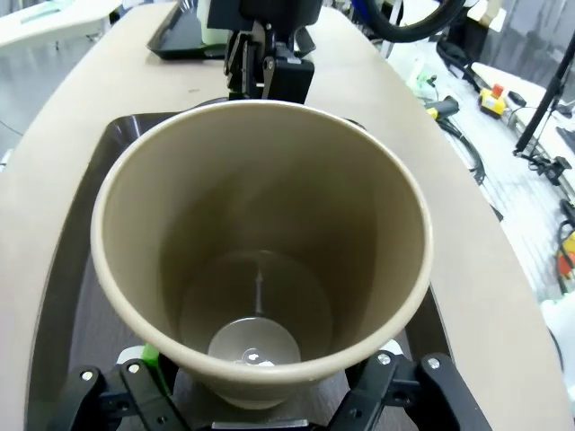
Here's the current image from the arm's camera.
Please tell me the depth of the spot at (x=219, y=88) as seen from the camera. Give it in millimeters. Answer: 425 mm
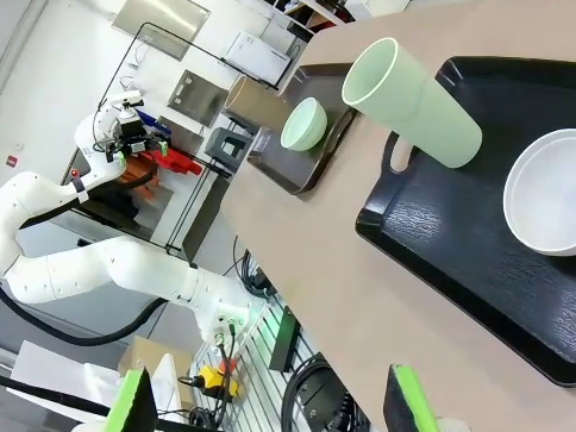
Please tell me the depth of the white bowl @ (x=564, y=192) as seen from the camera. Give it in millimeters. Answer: 336 mm
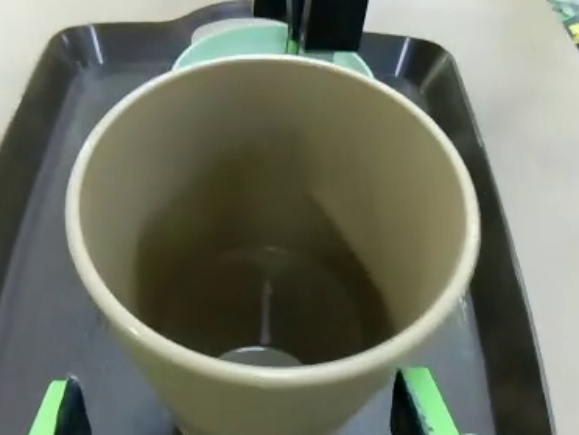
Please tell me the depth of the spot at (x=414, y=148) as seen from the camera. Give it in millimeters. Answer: 128 mm
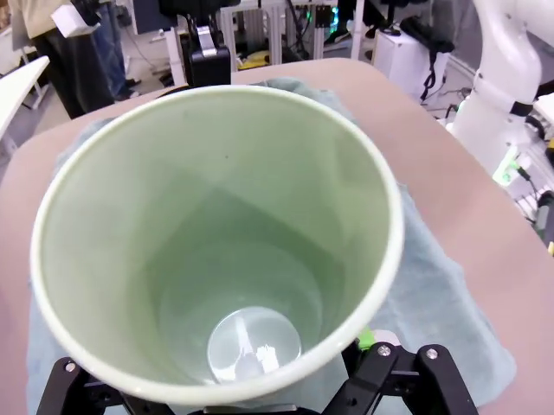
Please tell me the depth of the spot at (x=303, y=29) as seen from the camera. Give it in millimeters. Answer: 1734 mm
